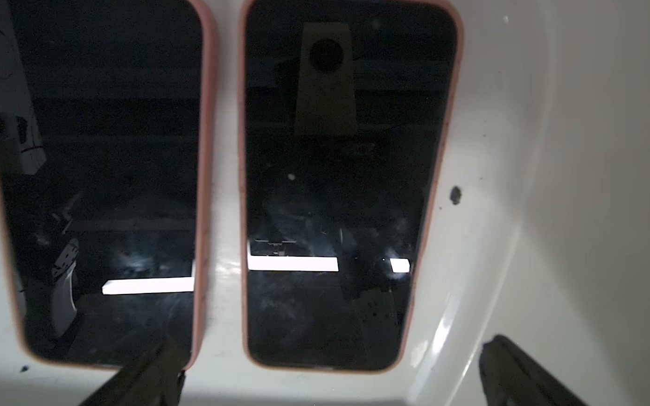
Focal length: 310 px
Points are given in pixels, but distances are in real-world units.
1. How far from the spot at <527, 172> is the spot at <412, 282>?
My estimate is 6.2cm.
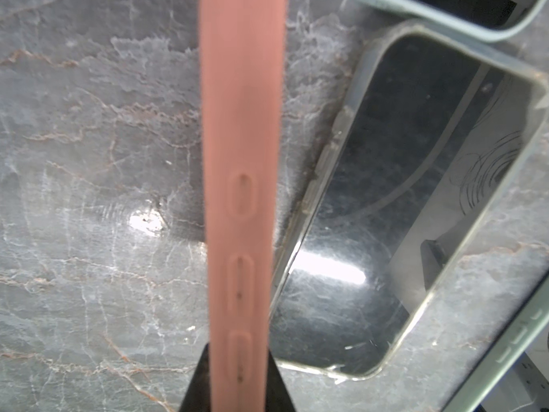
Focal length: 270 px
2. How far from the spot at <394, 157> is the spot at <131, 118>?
My estimate is 10.4cm.
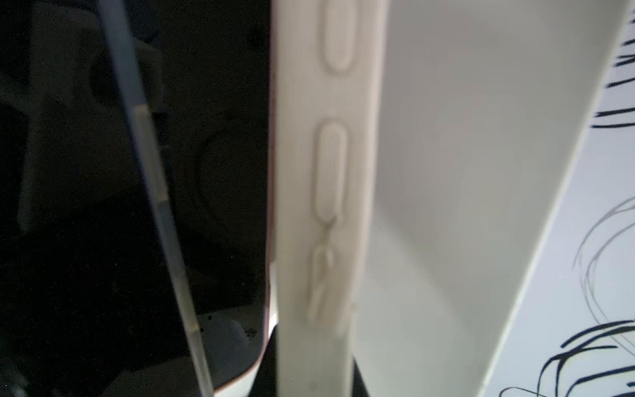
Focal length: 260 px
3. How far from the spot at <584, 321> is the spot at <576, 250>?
My estimate is 8.3cm.
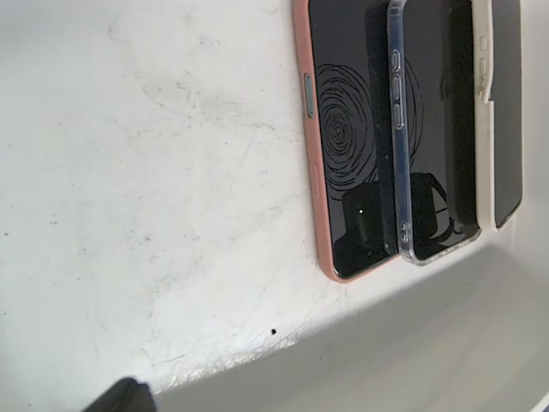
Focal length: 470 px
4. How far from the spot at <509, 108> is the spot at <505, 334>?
My estimate is 14.4cm.
